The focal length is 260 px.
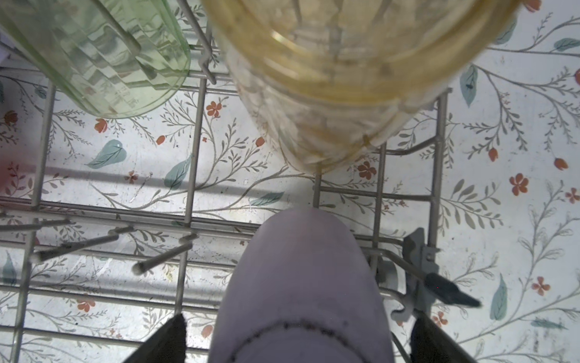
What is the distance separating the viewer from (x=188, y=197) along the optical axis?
0.708ft

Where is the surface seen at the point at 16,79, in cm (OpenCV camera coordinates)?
(-23.1, -8.0, 23.0)

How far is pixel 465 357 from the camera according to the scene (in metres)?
0.071

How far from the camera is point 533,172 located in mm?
208

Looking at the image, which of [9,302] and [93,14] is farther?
[9,302]

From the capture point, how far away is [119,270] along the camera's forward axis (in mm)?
215

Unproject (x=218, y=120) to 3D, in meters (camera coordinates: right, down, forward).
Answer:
(-0.059, -0.047, 0.219)

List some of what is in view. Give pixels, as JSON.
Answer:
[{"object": "lilac cup", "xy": [303, 279]}]

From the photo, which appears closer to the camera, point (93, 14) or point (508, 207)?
point (93, 14)

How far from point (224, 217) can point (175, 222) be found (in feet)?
0.131

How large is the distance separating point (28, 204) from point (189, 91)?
0.157 metres

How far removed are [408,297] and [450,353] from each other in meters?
0.062

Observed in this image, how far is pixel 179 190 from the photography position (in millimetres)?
216

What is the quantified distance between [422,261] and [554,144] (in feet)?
0.619

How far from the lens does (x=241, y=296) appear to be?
0.080 meters

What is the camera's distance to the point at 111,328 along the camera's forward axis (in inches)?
8.37

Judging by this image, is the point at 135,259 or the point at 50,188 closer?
the point at 135,259

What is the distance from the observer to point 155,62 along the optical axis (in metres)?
0.155
